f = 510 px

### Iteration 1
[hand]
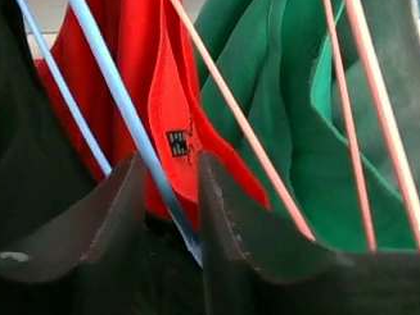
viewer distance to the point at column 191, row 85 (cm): 31.4
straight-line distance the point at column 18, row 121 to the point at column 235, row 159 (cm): 14.4

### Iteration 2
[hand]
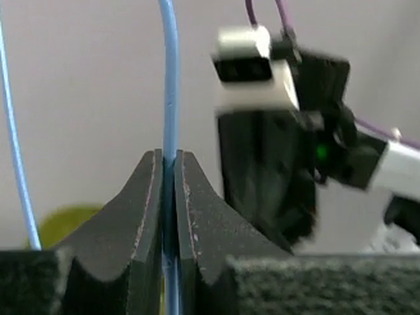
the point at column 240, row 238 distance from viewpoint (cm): 8.7
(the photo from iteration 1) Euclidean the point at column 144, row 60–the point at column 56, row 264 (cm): 22.8
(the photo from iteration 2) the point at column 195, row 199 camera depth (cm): 10.7
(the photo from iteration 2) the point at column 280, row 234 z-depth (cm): 36.7
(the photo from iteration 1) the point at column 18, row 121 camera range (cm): 27.7
